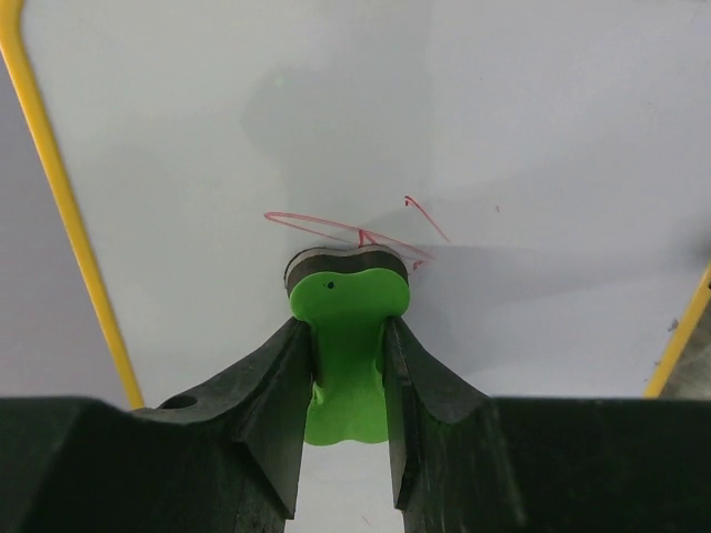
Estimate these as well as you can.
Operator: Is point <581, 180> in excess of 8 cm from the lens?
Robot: Yes.
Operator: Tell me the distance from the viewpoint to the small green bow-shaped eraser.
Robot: 13 cm.
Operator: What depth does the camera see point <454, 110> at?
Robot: 12 cm.
